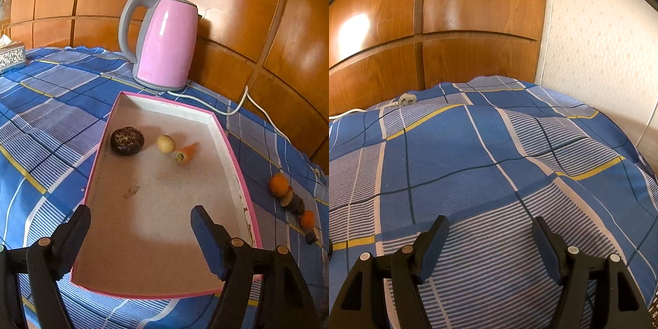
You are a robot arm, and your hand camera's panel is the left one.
Prompt: Which is farther out, the small carrot near 186,153 or the pink electric kettle near 163,42?
Response: pink electric kettle

Prompt: teleop here, will the small pale yellow fruit near 166,143 fit between the pads at 10 mm open? Yes or no?
Response: No.

Prompt: Give me the depth of the dark brown round fruit near 127,141. Use mm. Just the number.
Response: 210

